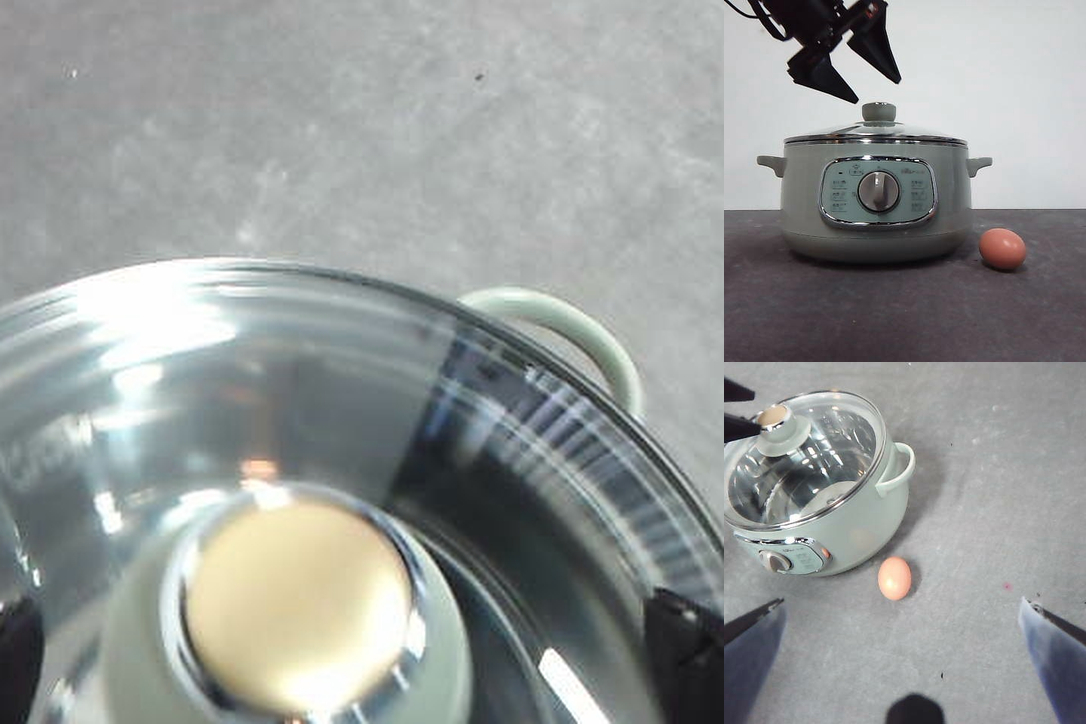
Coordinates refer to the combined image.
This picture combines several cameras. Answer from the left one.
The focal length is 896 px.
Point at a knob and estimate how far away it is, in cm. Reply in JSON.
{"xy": [291, 683], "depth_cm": 14.8}
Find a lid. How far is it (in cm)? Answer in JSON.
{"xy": [291, 462], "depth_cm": 28.3}
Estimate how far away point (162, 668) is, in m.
0.16
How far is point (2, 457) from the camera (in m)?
0.24
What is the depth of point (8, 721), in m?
0.12
